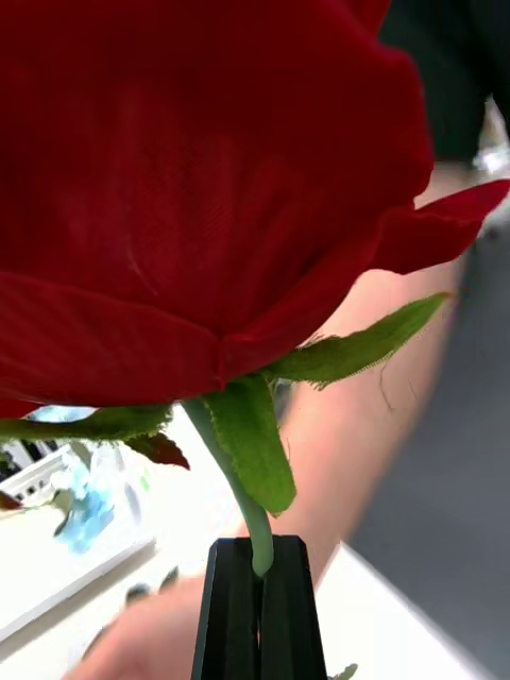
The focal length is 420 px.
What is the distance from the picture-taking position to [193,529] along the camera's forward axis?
26.50 inches

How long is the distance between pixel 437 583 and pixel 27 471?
726 mm

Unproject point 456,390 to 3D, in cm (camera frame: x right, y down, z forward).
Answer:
(32.5, 7.7, 65.3)

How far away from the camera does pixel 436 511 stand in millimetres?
544

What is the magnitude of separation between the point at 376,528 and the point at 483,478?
0.16 m

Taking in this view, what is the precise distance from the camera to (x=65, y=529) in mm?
685

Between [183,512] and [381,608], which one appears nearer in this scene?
[381,608]

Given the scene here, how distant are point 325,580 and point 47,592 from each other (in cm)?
44.8

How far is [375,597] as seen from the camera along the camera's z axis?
478mm

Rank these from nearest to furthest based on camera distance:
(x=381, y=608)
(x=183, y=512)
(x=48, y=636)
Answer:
(x=381, y=608) < (x=48, y=636) < (x=183, y=512)

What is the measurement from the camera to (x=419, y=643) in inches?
16.68

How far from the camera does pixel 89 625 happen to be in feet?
1.91

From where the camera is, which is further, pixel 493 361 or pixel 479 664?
pixel 493 361

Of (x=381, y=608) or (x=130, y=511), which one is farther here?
(x=130, y=511)

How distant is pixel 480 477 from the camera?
54.9 cm

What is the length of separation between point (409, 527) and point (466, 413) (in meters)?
0.20

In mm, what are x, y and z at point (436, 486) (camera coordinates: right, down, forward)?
(257, 200, 572)

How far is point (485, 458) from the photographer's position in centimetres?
56.7

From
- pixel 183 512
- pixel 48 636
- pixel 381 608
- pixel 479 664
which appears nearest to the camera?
pixel 479 664

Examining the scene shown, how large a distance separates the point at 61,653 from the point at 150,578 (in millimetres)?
141

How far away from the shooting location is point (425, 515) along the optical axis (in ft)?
1.79

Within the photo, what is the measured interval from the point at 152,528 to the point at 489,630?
48.2 cm

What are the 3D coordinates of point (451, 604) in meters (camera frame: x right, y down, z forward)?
(0.217, 0.283, 0.445)
